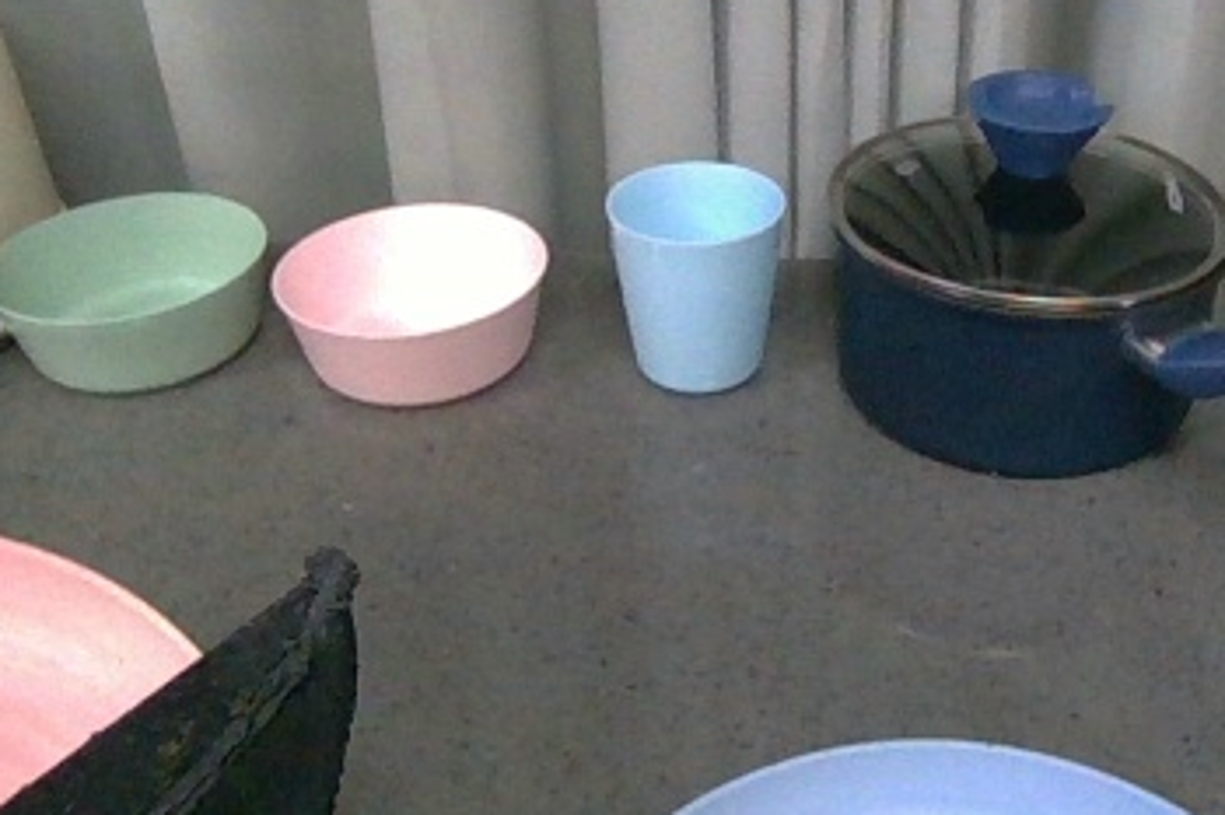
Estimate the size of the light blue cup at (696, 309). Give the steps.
Physical span ≈ 10.6 cm
Opposite edges: (696, 162), (696, 393)
Span in pixels = 393 - 162 = 231 px
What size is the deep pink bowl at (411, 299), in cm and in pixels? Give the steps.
Physical span ≈ 11.1 cm
Opposite edges: (278, 304), (537, 304)
Span in pixels = 537 - 278 = 259 px
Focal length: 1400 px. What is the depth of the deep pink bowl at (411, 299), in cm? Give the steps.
Distance = focal length · physical span / span in pixels = 1400 · 11.1 / 259 = 60.0 cm
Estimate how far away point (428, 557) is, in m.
0.509
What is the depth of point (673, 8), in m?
0.635
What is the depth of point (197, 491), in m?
0.540
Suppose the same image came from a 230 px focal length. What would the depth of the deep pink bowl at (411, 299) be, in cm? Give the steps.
Distance = focal length · physical span / span in pixels = 230 · 11.1 / 259 = 9.9 cm
